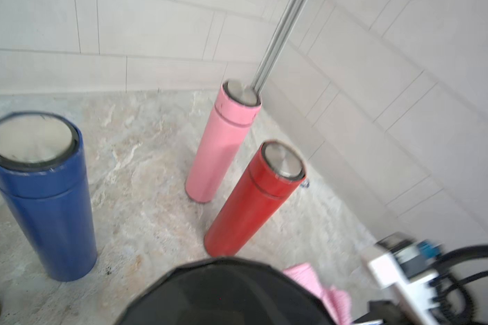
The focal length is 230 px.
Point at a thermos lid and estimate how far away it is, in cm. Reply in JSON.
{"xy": [283, 159], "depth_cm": 26.8}
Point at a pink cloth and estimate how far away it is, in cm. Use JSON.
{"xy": [336, 299], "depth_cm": 25.3}
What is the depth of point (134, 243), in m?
0.375
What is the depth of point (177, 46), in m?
0.587
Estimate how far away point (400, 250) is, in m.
0.215
